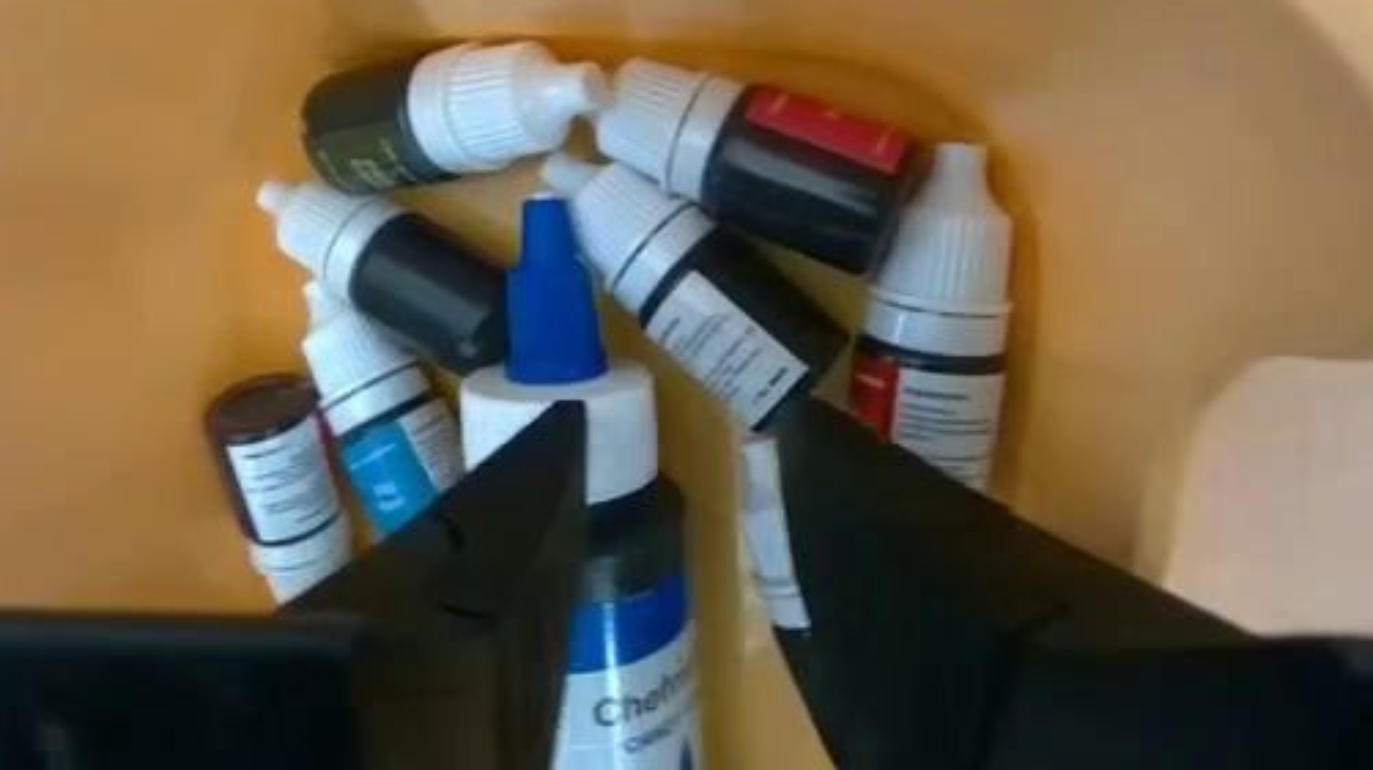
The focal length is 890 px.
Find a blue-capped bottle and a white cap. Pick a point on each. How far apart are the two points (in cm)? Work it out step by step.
Blue-capped bottle: at (628, 719), depth ≈ 11.6 cm
White cap: at (494, 97), depth ≈ 11.3 cm
Offset across the image ≈ 8.3 cm
Depth offset = 11.6 − 11.3 = 0.3 cm
Distance = √(offset across the image² + depth offset²) = √(8.3² + 0.3²) = 8.3 cm
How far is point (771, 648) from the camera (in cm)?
13.5
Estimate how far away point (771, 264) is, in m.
0.12
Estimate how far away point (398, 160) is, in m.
0.12
